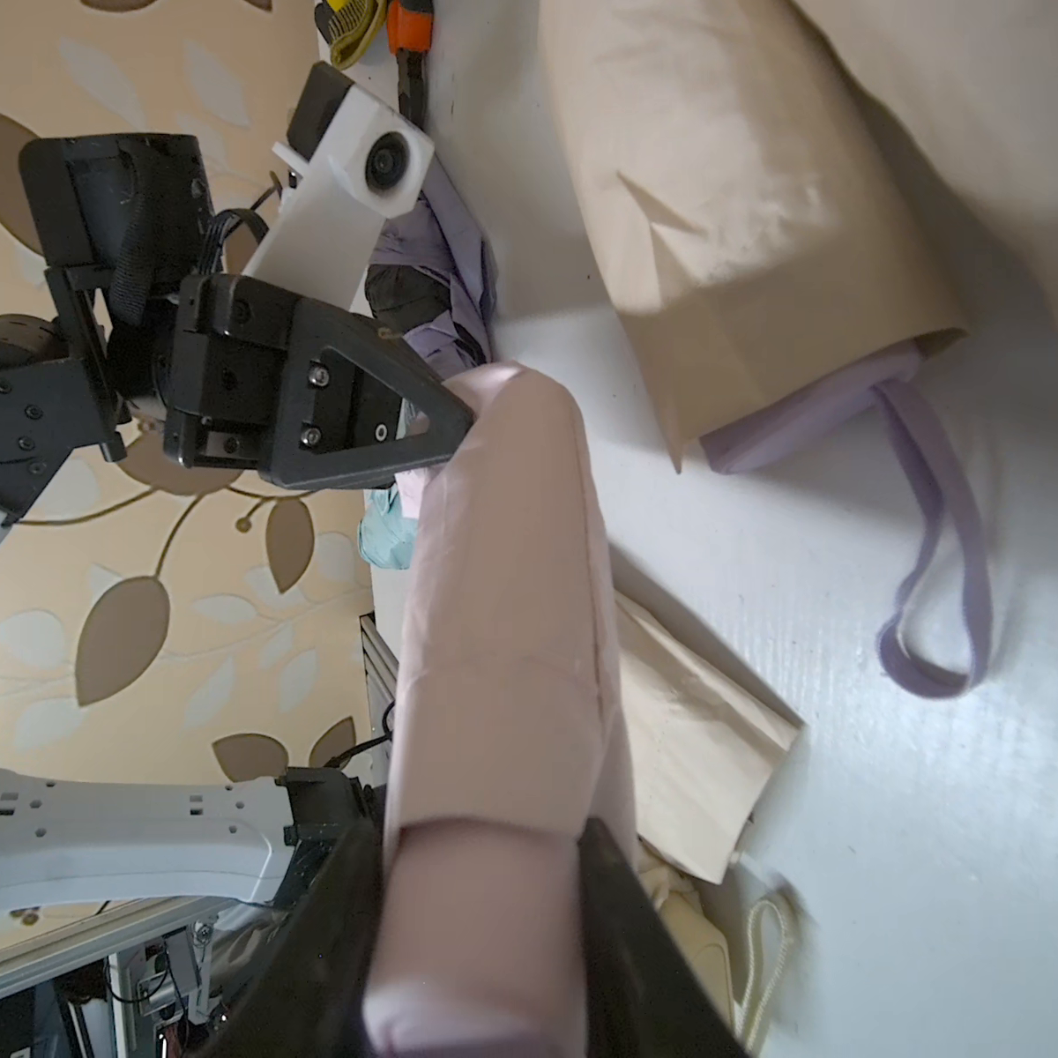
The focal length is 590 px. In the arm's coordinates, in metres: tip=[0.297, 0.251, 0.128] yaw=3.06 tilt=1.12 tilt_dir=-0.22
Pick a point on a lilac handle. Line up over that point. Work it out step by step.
Lilac handle: at (928, 460)
Spot straight below the gripper: (920, 668)
Gap right in the image ≈ -0.005 m
Gap up in the image ≈ 0.049 m
Image right, in the arm's axes = (cos(yaw), sin(yaw)) = (cos(3.06), sin(3.06)) = (-0.997, 0.082)
Image up, in the arm's axes = (-sin(yaw), cos(yaw)) = (-0.082, -0.997)
Move = gap right * image right + gap up * image up = -0.005 * (-0.997, 0.082) + 0.049 * (-0.082, -0.997) = (0.001, -0.049) m
Goal = tip + move = (0.297, 0.251) + (0.001, -0.049) = (0.298, 0.202) m
Length of the move = sqrt(0.001^2 + (-0.049)^2) = 0.049 m
Lined up before the move (within 0.02 m)? 0.049 >= 0.02, so no
